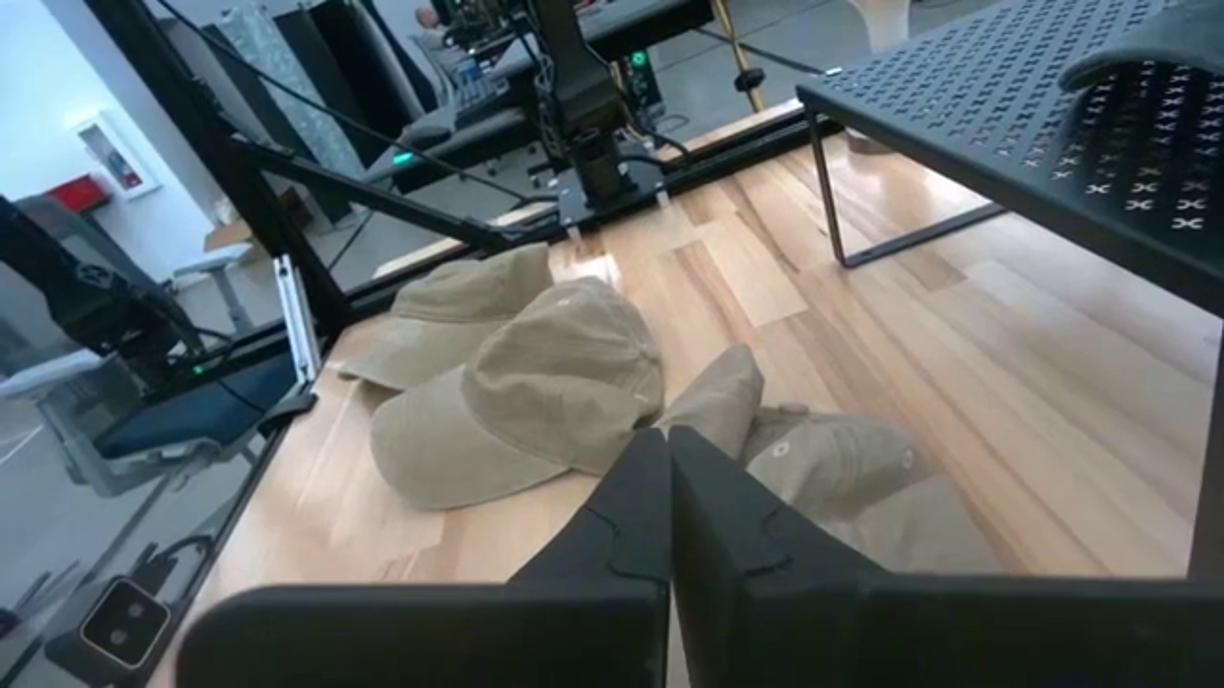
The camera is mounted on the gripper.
With the origin at the beige hat located at (528,413) and x increasing to the right in the image, is the tan hat located at (716,404)'s x coordinate negative or positive? Positive
To stop the tan hat located at (716,404) from being pushed sideways into the beige hat located at (528,413), which side of the tan hat located at (716,404) should a stopper go on, right or left, as the camera sees it? Left
